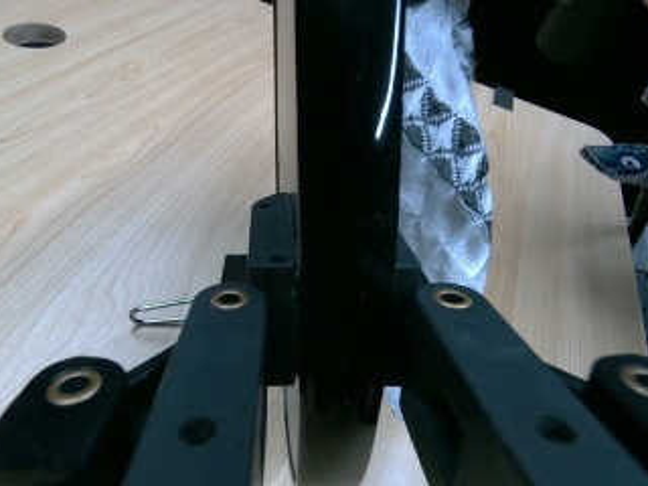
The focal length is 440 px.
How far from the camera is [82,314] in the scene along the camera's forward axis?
20.3 centimetres

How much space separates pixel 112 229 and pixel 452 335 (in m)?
0.223

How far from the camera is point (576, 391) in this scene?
0.067 m

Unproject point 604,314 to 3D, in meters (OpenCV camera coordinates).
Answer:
(0.178, 0.046, 0.297)

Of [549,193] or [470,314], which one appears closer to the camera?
[470,314]

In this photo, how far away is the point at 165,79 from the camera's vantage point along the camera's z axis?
36.0 cm

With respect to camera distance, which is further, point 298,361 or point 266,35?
point 266,35

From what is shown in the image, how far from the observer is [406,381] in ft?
0.273

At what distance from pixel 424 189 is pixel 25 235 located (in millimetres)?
218

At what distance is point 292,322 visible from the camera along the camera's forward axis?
0.082m

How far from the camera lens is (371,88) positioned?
63 millimetres

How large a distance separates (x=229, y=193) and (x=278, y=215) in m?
0.190

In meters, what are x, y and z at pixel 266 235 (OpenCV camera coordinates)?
(-0.013, -0.002, 0.095)

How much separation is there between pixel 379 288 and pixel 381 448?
0.152m

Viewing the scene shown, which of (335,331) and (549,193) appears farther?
(549,193)

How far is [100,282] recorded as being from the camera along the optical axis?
217mm

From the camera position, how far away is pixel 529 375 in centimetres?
6.1
